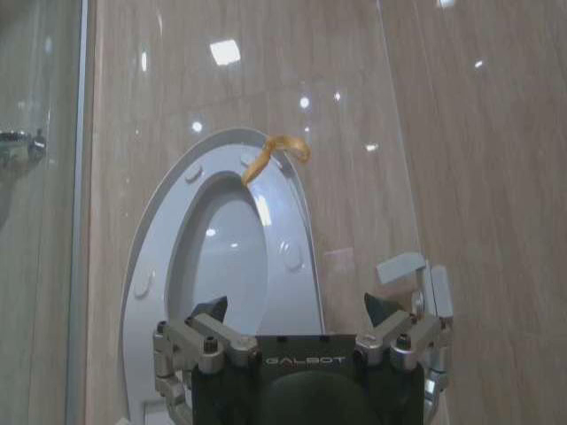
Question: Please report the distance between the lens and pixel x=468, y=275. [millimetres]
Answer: 568

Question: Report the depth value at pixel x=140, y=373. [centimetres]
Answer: 51.5

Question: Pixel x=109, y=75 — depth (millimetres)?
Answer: 1078

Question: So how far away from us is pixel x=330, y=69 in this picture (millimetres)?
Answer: 969

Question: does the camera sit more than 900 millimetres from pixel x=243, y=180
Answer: no

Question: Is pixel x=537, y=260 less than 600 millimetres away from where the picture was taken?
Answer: yes

